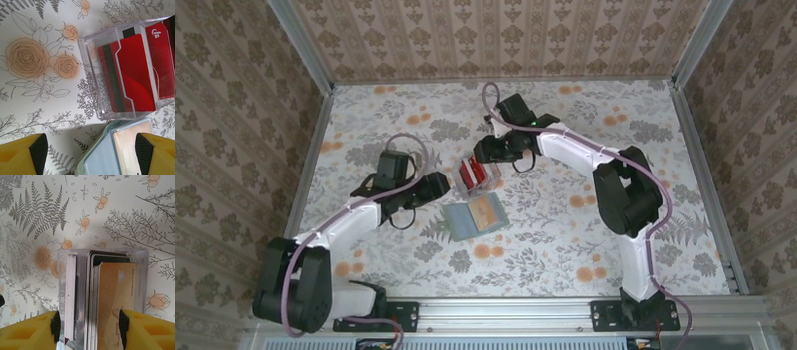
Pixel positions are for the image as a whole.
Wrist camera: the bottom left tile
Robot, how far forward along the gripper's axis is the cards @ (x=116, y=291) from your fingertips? Looking down the gripper's axis, the fingertips are behind the cards @ (x=116, y=291) by 0.6 in.
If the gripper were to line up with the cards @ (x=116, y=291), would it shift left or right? Relative to the end effector, the cards @ (x=116, y=291) falls on the right.
